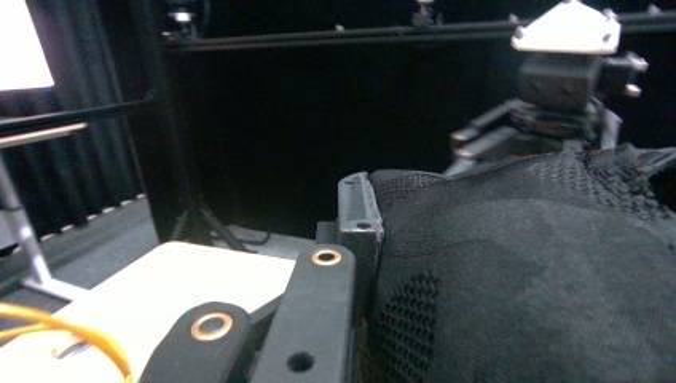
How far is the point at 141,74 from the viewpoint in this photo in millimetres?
1356

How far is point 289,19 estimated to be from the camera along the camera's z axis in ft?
3.999

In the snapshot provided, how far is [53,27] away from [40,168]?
76.2 cm

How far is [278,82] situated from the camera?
130.2 centimetres

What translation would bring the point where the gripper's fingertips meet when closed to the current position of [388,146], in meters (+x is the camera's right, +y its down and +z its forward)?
(0.169, -0.172, 1.129)

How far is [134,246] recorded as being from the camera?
6.317ft

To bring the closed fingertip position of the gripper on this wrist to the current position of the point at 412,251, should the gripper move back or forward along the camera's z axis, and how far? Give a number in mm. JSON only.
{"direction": "back", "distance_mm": 37}

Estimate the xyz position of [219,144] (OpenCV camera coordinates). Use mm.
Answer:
(-524, -209, 1522)

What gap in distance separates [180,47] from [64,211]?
57.84 inches

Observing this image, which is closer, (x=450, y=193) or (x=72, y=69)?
(x=450, y=193)

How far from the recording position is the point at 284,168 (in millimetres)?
1452

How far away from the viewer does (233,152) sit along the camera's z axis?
4.970 feet

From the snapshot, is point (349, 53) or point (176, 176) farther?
point (176, 176)

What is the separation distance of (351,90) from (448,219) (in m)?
1.194

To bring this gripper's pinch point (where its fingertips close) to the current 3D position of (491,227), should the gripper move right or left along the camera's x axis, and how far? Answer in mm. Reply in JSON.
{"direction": "right", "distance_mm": 20}

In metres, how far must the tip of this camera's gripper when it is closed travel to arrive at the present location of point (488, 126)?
0.182

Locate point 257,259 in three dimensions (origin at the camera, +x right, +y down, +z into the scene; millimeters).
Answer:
(-141, 117, 604)

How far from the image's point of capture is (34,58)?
1418mm

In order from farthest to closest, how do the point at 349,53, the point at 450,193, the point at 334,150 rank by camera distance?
the point at 334,150
the point at 349,53
the point at 450,193

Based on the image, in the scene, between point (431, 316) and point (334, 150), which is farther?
point (334, 150)

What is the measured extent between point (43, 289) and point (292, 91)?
4.704ft

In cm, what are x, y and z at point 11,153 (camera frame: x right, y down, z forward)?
(-167.2, -19.5, 176.2)

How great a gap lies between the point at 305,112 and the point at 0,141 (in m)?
0.914

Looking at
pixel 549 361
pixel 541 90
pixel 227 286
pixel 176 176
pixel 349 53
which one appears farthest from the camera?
pixel 176 176

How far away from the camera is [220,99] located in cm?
142.7

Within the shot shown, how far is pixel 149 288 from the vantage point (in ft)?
1.770

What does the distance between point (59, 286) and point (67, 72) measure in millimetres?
1216
